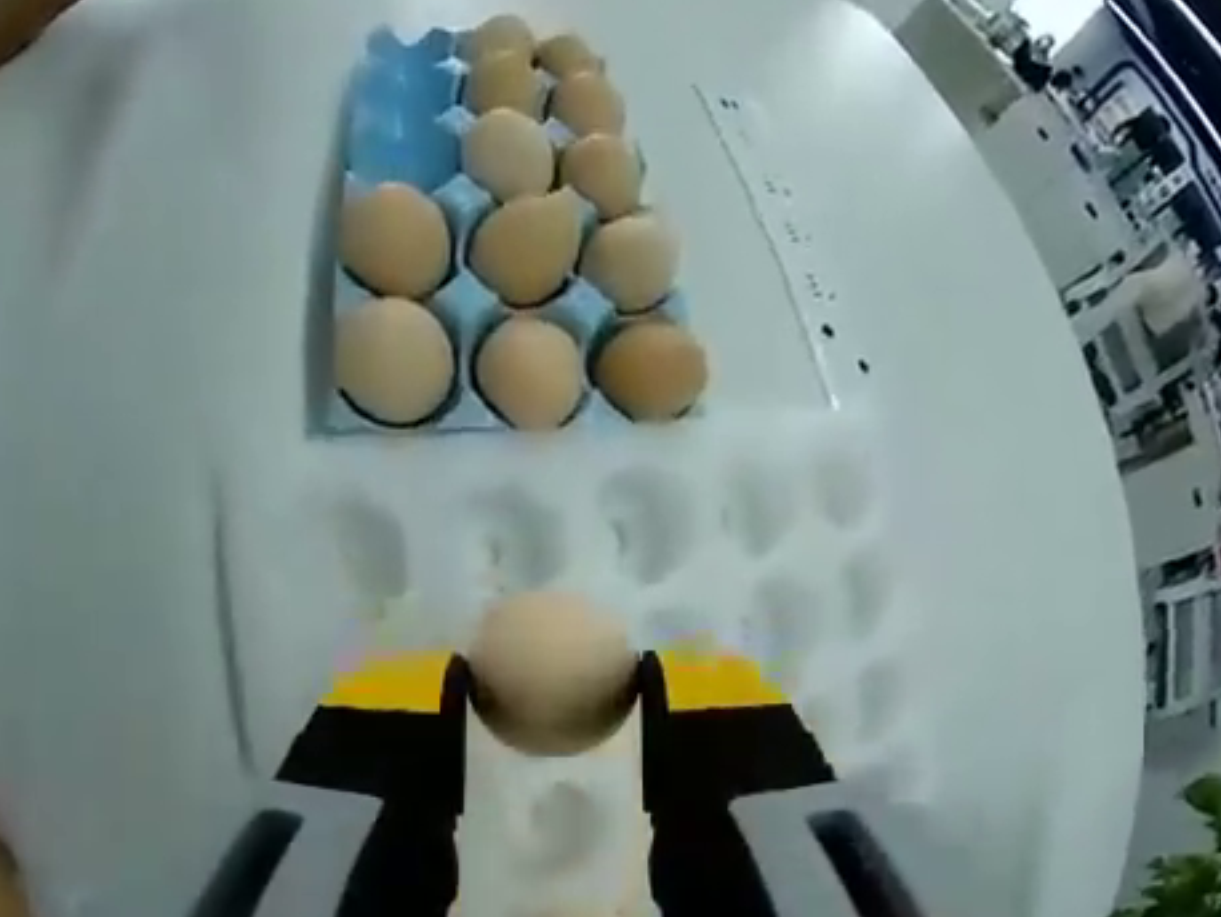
1. After flipping this image so top swaps with bottom, is the egg tray @ (406, 121) on the left or right?
left
2. If a hook dragged the egg tray @ (406, 121) horizontally until it reached the nearer side edge of the picture, would it move left or right?
left
